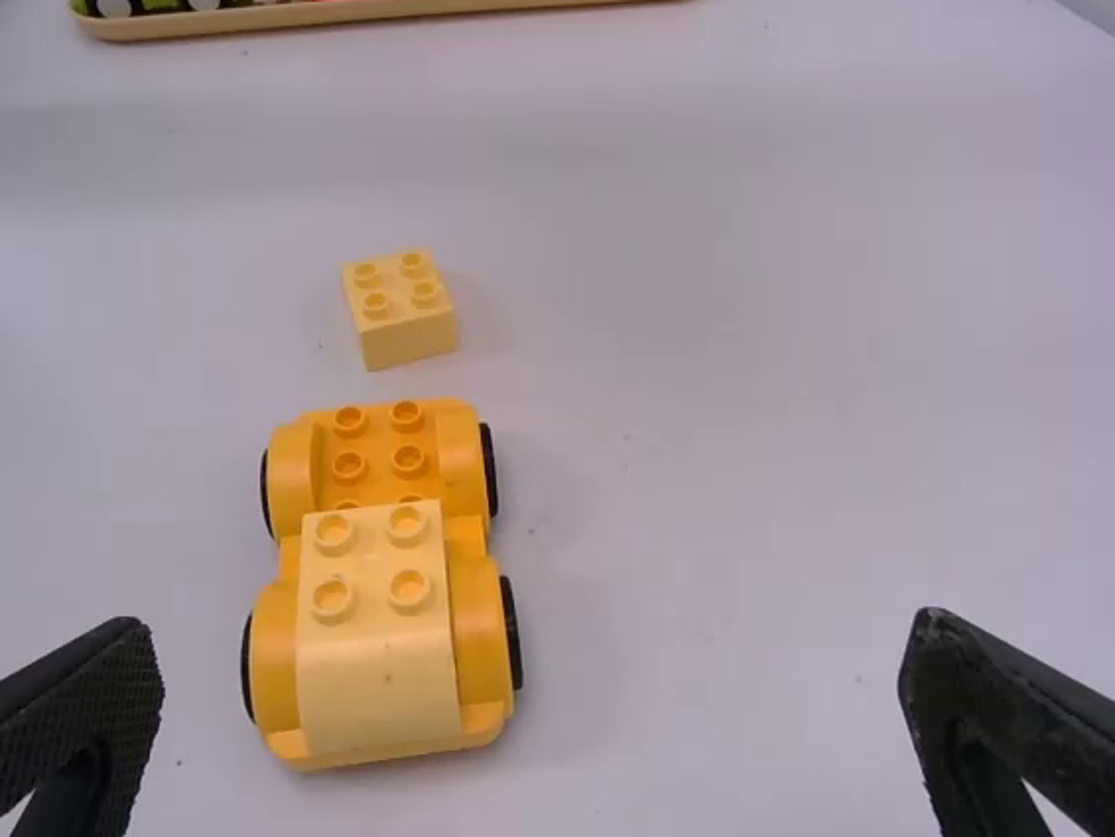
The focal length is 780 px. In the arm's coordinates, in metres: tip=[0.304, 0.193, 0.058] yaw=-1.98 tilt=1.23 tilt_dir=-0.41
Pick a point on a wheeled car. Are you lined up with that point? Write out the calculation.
Wheeled car: pixel (379, 648)
Going straight down, the gripper lands: below the image
Gap right in the image ≈ -0.030 m
Gap up in the image ≈ 0.028 m
Image right, in the arm's axes = (cos(yaw), sin(yaw)) = (cos(-1.98), sin(-1.98)) = (-0.398, -0.917)
Image up, in the arm's axes = (-sin(yaw), cos(yaw)) = (0.917, -0.398)
Move = gap right * image right + gap up * image up = -0.030 * (-0.398, -0.917) + 0.028 * (0.917, -0.398) = (0.038, 0.016) m
New position = tip + move = (0.304, 0.193) + (0.038, 0.016) = (0.342, 0.209) m
Distance to move = sqrt(0.038^2 + 0.016^2) = 0.041 m
Lined up (within 0.02 m)? 0.041 >= 0.02, so no
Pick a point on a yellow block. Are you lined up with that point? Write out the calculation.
Yellow block: pixel (404, 310)
Going straight down, the gripper lands: below the image
Gap right in the image ≈ -0.039 m
Gap up in the image ≈ 0.151 m
Image right, in the arm's axes = (cos(yaw), sin(yaw)) = (cos(-1.98), sin(-1.98)) = (-0.398, -0.917)
Image up, in the arm's axes = (-sin(yaw), cos(yaw)) = (0.917, -0.398)
Move = gap right * image right + gap up * image up = -0.039 * (-0.398, -0.917) + 0.151 * (0.917, -0.398) = (0.154, -0.024) m
New position = tip + move = (0.304, 0.193) + (0.154, -0.024) = (0.458, 0.169) m
Distance to move = sqrt(0.154^2 + (-0.024)^2) = 0.156 m
Lined up (within 0.02 m)? 0.156 >= 0.02, so no
